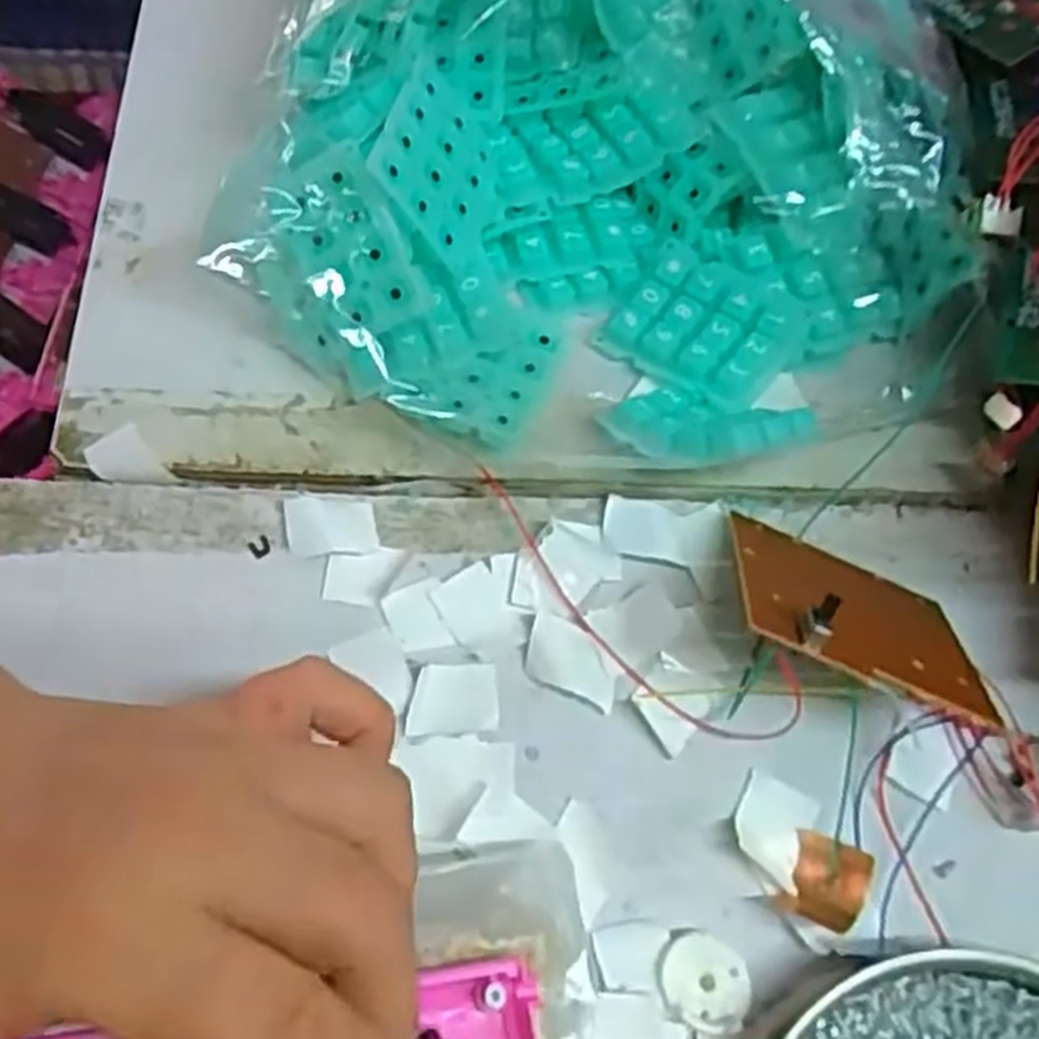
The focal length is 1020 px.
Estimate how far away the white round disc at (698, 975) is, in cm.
26.5
